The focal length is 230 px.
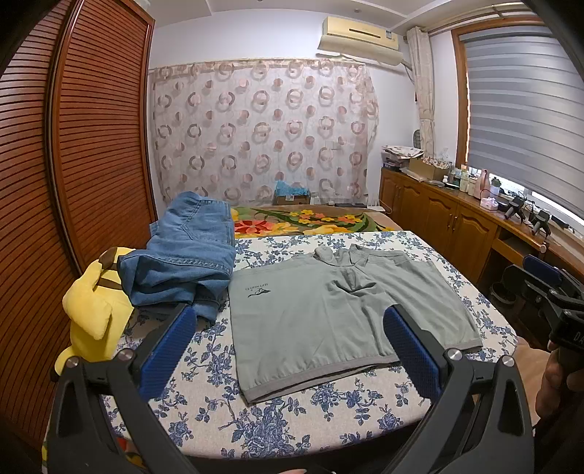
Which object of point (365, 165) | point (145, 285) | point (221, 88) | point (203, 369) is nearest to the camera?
point (203, 369)

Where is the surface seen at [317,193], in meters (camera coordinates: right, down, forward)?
(0.277, -0.498, 2.234)

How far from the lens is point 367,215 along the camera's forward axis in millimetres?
1516

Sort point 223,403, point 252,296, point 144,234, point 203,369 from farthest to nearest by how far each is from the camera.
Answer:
point 144,234 → point 252,296 → point 203,369 → point 223,403

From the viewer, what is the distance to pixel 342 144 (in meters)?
2.025

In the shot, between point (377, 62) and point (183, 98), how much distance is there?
78.22 inches

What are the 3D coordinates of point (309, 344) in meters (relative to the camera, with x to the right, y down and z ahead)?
(0.026, 0.137, 0.278)

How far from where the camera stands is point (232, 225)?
17.40 inches

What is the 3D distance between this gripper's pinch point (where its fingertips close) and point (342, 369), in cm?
17.6

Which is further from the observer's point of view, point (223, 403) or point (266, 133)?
point (266, 133)

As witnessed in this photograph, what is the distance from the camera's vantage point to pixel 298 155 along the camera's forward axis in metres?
2.066

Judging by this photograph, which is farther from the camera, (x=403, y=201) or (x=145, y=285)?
(x=403, y=201)

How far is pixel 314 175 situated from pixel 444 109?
5.010 ft

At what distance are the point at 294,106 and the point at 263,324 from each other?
2074 mm

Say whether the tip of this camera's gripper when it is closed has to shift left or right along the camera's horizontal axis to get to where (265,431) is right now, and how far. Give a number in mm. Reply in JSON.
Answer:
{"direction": "left", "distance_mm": 25}

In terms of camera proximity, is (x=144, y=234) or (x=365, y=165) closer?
(x=144, y=234)

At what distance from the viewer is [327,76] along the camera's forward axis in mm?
1702

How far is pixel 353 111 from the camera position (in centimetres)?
187.6

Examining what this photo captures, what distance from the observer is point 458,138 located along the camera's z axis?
56.11 inches

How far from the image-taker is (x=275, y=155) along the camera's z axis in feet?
6.695

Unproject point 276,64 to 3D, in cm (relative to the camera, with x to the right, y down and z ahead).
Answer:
(-12.4, -166.2, 160.6)

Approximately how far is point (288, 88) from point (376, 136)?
1033mm

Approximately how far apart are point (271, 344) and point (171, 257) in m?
0.188

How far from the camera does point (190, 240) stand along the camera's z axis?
1.240ft

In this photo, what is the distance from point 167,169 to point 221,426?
7.496 feet

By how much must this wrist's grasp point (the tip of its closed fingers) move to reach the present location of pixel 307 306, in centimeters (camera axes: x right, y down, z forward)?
(2.9, 6.7, 21.5)

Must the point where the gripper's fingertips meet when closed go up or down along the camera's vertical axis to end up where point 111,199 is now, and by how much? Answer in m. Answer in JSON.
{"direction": "up", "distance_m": 0.224}
